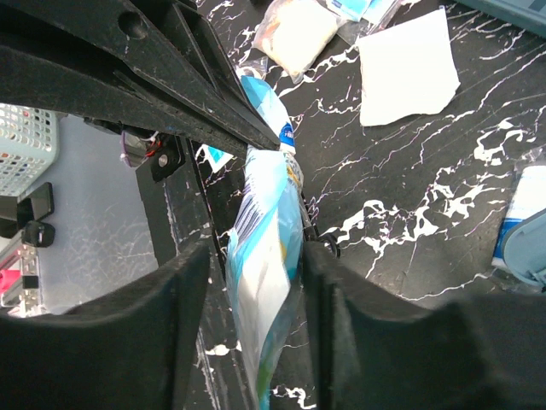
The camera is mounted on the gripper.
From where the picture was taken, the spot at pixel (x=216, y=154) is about 47.7cm away.
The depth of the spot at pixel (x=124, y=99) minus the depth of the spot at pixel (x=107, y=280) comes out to -44.8cm.
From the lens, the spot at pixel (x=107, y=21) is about 11.1cm away.
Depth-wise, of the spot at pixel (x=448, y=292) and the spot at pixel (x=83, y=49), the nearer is the spot at pixel (x=83, y=49).
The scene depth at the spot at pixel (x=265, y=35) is 44.3cm.
